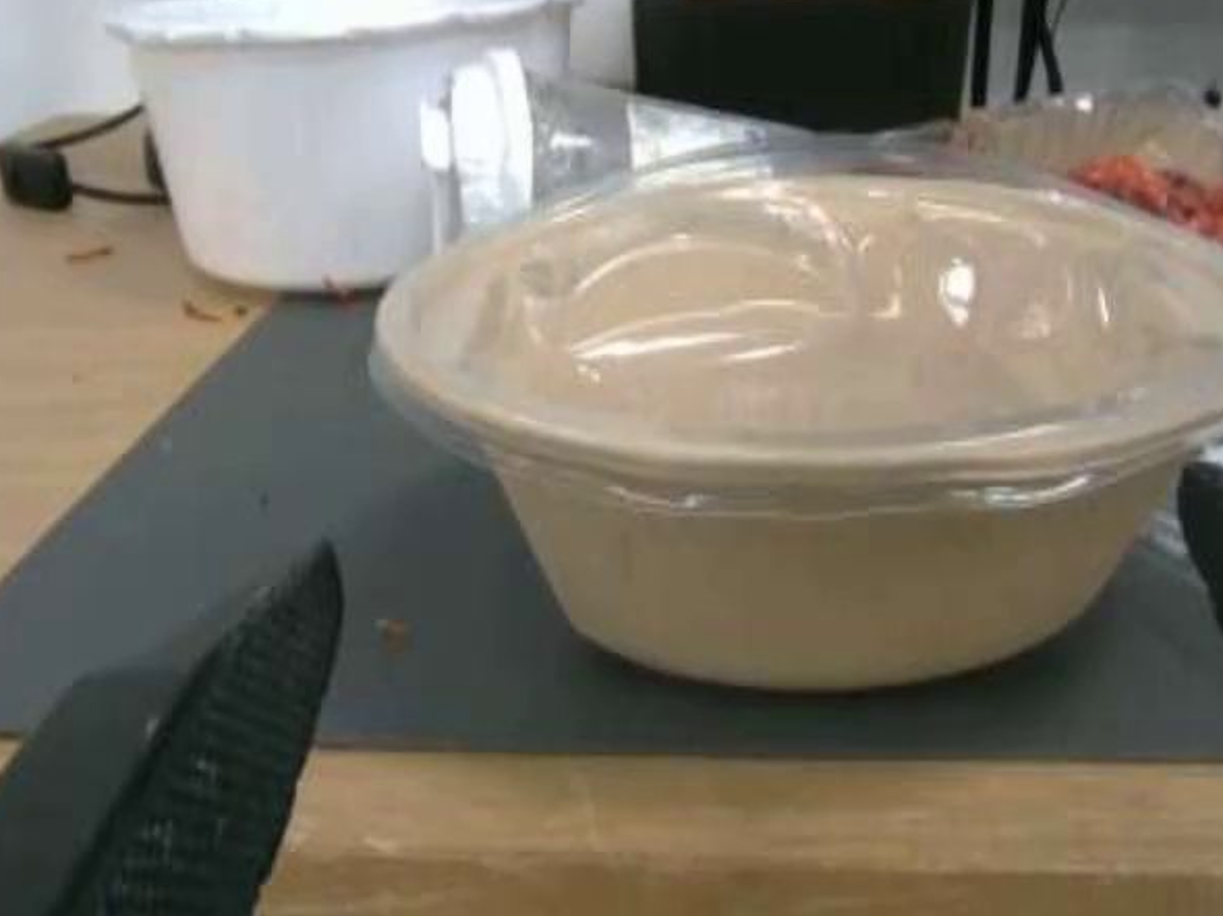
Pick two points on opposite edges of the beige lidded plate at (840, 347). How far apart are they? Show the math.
Real span ≈ 12.8 cm
Endpoints: (832, 164), (855, 688)
Span in the image = √((855 − 832)² + (688 − 164)²) = 525 px
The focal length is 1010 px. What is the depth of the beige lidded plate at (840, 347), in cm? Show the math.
Depth = focal length × real span / span in the image = 1010 × 12.8 / 525 = 24.6 cm
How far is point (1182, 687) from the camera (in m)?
0.23
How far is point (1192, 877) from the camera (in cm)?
19.4
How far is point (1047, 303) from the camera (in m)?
0.27
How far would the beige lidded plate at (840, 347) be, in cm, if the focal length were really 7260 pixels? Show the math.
Depth = focal length × real span / span in the image = 7260 × 12.8 / 525 = 177.0 cm
